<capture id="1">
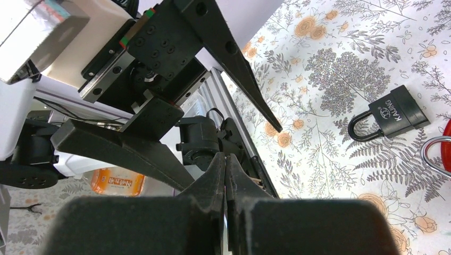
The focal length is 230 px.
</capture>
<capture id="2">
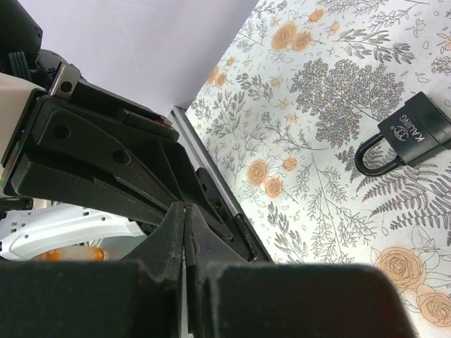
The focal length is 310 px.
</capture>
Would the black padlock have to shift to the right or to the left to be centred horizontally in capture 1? Left
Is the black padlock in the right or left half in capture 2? Right
